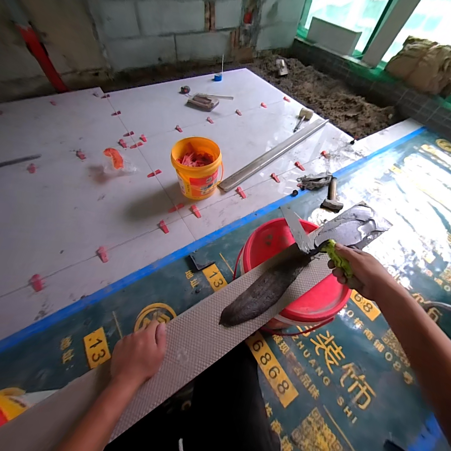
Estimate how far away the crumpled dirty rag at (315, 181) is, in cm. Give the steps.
Opposite edges: (298, 182), (333, 177)
Real size ≈ 21.8 cm
Apparent size = √((333 - 298)² + (182 - 177)²) = 35 px
Focal length ≈ 200 px
Depth = focal length × real size / apparent size = 200 × 21.8 / 35 = 124.6 cm
